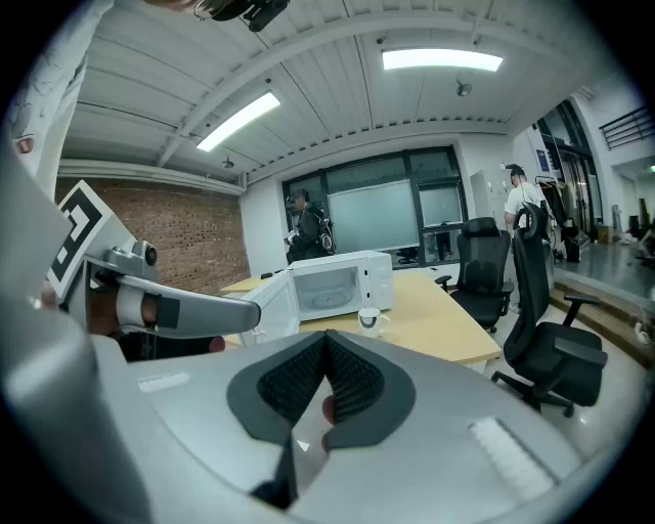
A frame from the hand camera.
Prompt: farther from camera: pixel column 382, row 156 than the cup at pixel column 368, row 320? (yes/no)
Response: yes

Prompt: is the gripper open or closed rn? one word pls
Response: Open

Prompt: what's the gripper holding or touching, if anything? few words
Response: Nothing, it's empty

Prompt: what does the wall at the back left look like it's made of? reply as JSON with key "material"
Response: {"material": "brick"}

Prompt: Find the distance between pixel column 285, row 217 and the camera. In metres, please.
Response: around 3.32 meters

